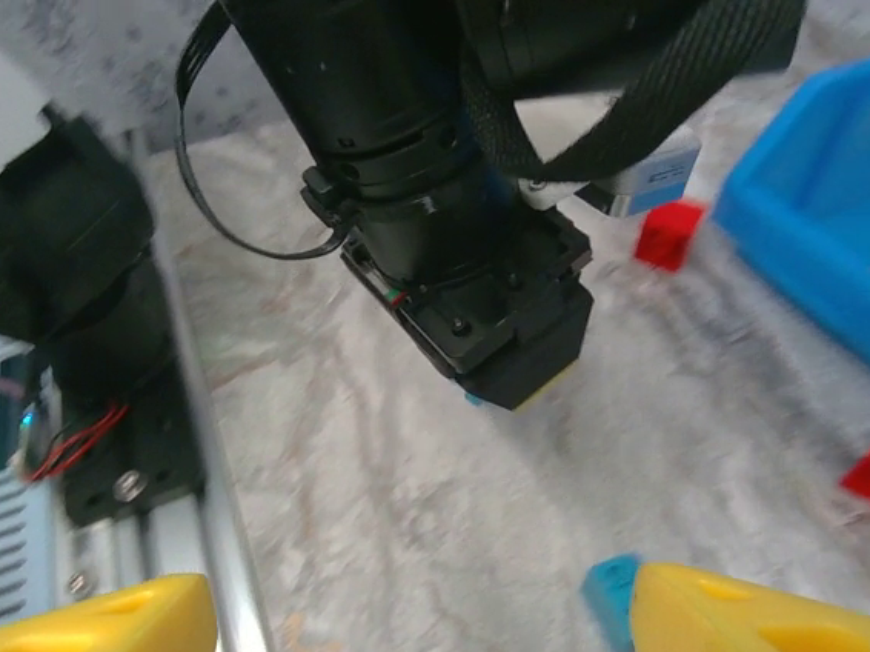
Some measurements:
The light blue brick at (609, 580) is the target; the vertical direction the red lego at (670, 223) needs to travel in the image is down.
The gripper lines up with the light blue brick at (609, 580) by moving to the right.
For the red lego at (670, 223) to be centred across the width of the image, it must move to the left.
